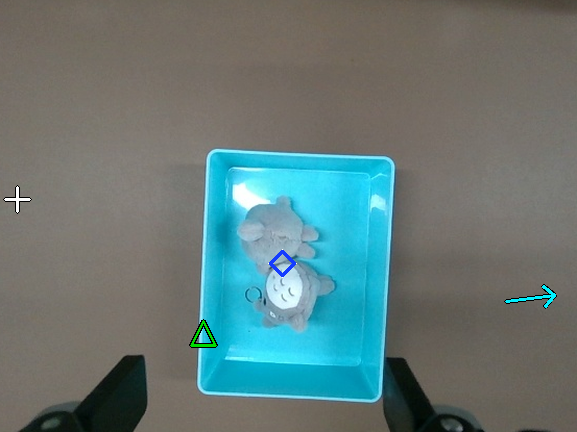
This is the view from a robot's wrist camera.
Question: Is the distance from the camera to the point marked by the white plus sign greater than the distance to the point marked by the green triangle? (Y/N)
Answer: Y.

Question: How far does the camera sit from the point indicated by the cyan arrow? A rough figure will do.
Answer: 62cm.

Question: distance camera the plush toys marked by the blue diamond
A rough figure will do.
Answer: 56cm.

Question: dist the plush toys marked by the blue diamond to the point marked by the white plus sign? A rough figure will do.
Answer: 43cm.

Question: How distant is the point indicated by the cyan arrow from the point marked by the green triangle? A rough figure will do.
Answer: 53cm.

